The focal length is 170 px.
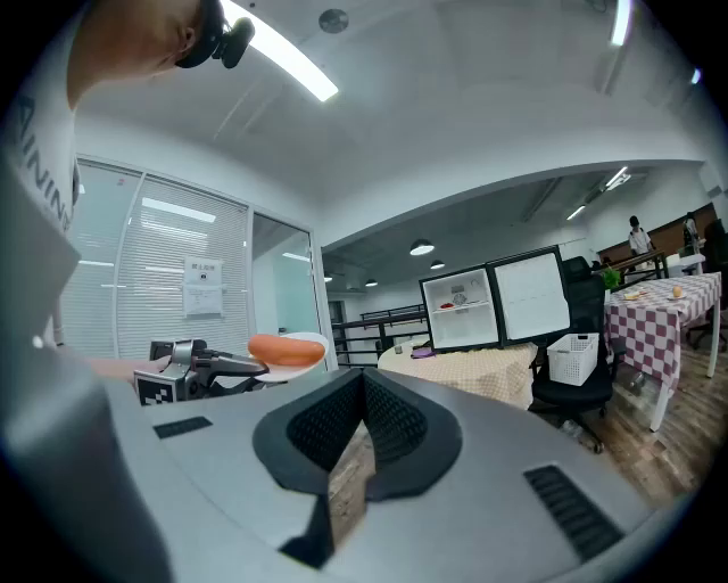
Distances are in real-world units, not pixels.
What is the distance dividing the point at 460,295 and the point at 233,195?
7.353 ft

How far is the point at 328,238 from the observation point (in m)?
2.315

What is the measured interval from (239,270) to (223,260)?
166mm

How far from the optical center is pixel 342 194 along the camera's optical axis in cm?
226.1

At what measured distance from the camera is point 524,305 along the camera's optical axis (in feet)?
2.133

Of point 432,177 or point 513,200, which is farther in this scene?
point 513,200

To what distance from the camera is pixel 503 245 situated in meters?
3.444

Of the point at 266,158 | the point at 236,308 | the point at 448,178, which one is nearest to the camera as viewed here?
the point at 236,308

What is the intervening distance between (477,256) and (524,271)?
12.344 feet

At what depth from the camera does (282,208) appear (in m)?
1.904

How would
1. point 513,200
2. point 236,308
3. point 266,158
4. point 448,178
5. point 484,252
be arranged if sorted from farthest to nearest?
point 484,252
point 513,200
point 266,158
point 448,178
point 236,308

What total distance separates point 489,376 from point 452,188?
1.750 m

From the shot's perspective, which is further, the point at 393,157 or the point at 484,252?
the point at 484,252

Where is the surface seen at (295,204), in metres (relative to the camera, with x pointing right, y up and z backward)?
(-0.944, 1.129, -2.080)

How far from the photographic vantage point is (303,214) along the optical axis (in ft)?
7.106

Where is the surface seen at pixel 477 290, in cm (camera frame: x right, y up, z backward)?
(70.8, -1.5, -98.2)

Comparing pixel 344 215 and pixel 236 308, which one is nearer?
pixel 236 308

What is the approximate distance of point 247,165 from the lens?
5.050 ft

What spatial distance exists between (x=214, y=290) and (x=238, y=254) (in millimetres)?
405

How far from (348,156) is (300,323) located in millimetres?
2472

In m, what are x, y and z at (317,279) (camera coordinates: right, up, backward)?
(-0.617, 0.117, -2.177)

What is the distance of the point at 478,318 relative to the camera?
3.197 ft

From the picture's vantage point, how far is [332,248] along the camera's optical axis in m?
2.434
